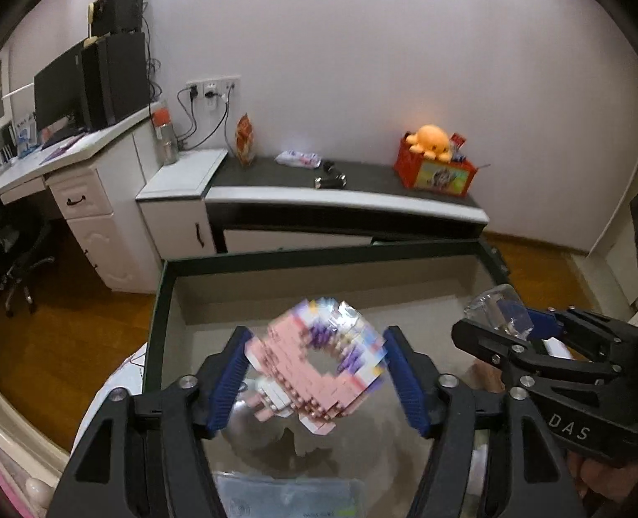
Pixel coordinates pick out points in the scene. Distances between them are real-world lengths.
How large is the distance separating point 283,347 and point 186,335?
0.125 meters

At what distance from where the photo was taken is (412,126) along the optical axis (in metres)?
1.035

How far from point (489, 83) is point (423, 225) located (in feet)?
2.784

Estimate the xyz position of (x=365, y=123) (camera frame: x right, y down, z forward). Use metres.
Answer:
(0.211, -0.611, 1.032)

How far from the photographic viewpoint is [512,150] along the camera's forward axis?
106.9 cm

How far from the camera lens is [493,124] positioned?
97.5 cm

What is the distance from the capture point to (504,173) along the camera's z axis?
1.181 meters

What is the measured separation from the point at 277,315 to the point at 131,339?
102.7cm

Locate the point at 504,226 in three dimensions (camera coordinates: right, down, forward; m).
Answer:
(1.328, -0.242, 1.471)

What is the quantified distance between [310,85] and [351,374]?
1117 millimetres

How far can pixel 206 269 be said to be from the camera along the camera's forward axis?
0.176 metres

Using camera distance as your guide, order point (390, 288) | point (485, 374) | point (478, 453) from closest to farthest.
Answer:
point (478, 453) < point (485, 374) < point (390, 288)

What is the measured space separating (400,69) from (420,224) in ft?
2.254

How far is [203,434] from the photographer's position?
5.9 cm

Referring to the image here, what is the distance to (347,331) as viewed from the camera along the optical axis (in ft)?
0.336

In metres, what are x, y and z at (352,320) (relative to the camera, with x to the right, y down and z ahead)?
(0.014, 0.026, 0.107)

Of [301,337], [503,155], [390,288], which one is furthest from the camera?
[503,155]

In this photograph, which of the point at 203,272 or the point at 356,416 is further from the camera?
the point at 203,272

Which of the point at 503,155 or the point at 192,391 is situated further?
the point at 503,155

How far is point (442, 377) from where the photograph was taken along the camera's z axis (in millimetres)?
74

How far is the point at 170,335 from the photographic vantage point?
0.150 m

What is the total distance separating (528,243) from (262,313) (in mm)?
2257

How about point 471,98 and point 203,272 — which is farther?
point 471,98
